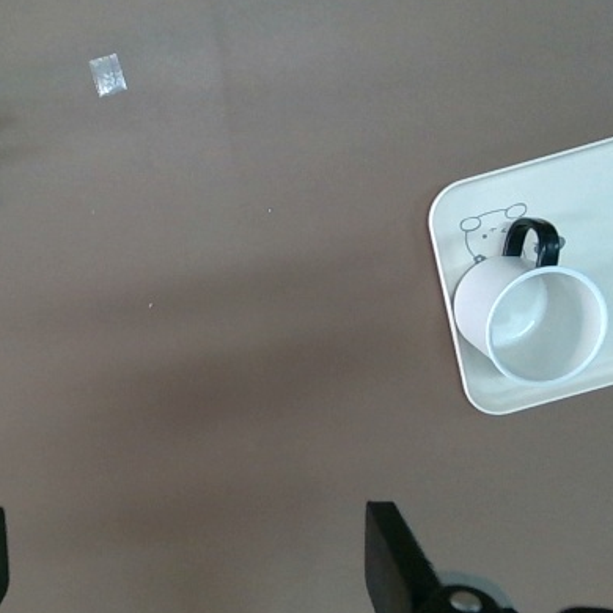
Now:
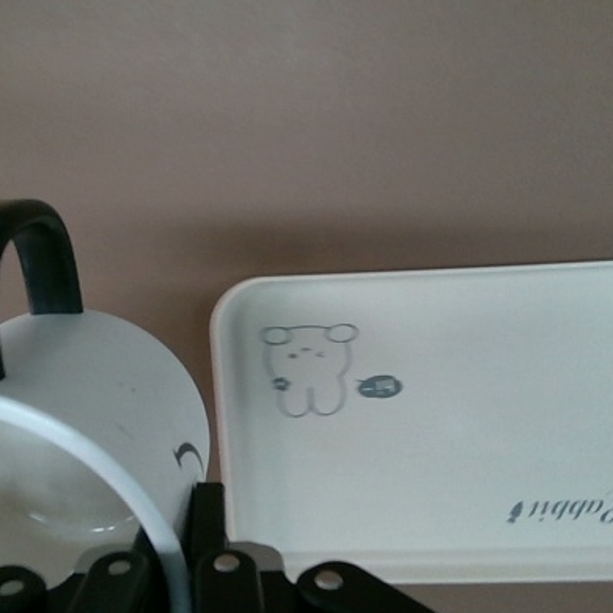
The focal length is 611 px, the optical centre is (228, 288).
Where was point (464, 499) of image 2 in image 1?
[612, 317]
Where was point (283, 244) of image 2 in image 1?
[454, 155]
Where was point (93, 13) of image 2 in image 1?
[298, 18]
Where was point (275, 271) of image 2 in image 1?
[451, 176]
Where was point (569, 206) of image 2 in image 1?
out of view
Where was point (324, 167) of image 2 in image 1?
[474, 94]
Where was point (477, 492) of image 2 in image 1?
out of view
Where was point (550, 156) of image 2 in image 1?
out of view
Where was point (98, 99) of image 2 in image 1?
[309, 78]
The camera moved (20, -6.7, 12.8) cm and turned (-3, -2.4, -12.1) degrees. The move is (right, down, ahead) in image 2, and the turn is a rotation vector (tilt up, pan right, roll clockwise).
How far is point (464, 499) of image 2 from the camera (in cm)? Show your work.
In image 1: (612, 317)
Lens distortion: small
Corrected for the turn = (612, 317) rotated by (3, 2.4, 12.1) degrees = (635, 370)
Parallax in x = 635 - 464 = 171 px
Pixels from centre = 635 - 228 = 407 px
Depth = (focal length * move right - pixels from centre * move ahead) / parallax = (611 * 20 - 407 * 12.8) / 171 = (12220 - 5209.6) / 171 = 7010.4 / 171 = 41.0 cm
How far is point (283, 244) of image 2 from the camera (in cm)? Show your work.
In image 1: (454, 155)
Lens distortion: small
Corrected for the turn = (454, 155) rotated by (3, 2.4, 12.1) degrees = (513, 173)
Parallax in x = 513 - 283 = 230 px
Pixels from centre = 513 - 228 = 285 px
Depth = (focal length * move right - pixels from centre * move ahead) / parallax = (611 * 20 - 285 * 12.8) / 230 = (12220 - 3648) / 230 = 8572 / 230 = 37.3 cm
